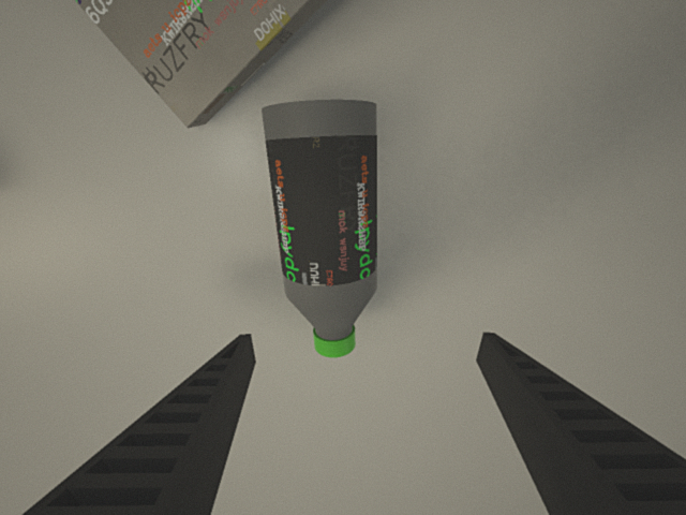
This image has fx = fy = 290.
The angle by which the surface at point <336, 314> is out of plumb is 60 deg.
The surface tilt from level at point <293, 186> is 35 deg.
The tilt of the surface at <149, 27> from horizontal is 16 deg.
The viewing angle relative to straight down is 22 deg.
